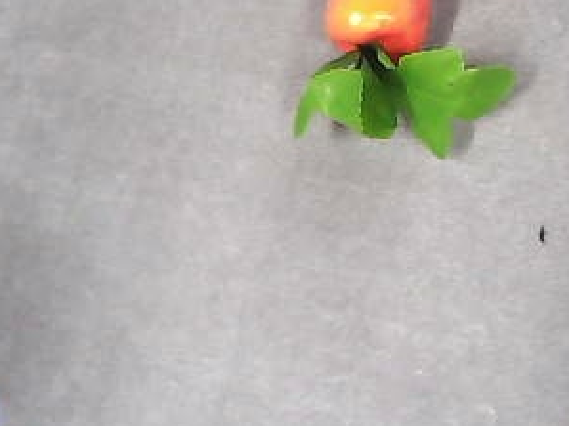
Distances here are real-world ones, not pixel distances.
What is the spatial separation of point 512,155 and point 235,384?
14.0 cm

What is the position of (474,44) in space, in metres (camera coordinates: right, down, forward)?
(0.076, -0.068, 0.349)

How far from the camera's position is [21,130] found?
1.328ft

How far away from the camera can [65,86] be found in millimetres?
404

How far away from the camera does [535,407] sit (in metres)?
0.303

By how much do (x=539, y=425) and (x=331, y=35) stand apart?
0.543 feet

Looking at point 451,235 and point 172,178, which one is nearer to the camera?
point 451,235

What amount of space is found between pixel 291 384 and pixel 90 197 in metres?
0.126

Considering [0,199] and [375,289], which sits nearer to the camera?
[375,289]

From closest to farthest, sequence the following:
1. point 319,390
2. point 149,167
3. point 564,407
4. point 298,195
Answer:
point 564,407, point 319,390, point 298,195, point 149,167

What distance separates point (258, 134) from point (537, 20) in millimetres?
121

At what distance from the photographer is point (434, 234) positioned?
13.07 inches

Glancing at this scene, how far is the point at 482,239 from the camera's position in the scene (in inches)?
12.82

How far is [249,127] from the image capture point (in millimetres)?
370

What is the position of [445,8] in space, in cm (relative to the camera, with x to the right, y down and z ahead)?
(6.6, -8.4, 35.7)

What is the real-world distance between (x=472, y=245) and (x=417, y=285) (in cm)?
2.6

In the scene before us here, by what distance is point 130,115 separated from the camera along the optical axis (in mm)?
389

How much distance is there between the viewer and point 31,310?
377 mm

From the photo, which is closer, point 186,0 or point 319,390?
point 319,390

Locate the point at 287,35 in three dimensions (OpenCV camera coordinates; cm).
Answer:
(0.1, -7.7, 37.7)

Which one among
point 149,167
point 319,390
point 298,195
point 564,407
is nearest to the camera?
point 564,407

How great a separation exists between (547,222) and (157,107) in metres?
0.175

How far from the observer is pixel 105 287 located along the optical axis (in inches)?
14.54
